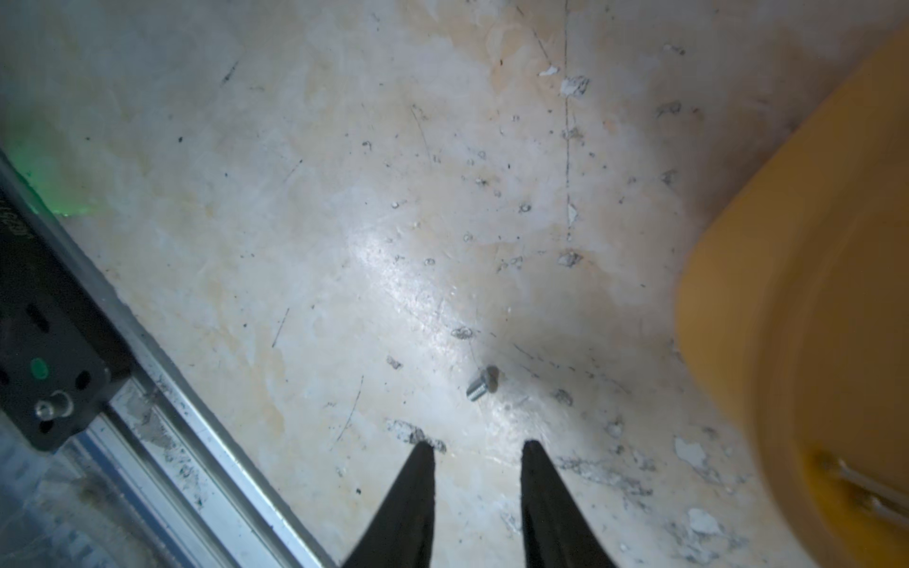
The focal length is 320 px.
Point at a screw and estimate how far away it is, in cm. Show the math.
Location: (484, 385)
Edges: (471, 400), (498, 370)
Apparent span = √((498 − 471)² + (400 − 370)²) = 40 px
Real span ≈ 1.6 cm
Depth = focal length × real span ÷ apparent span = 320 × 1.6 ÷ 40 = 12.8 cm
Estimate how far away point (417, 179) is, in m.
0.127
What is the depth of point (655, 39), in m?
0.109
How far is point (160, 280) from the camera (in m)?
0.151
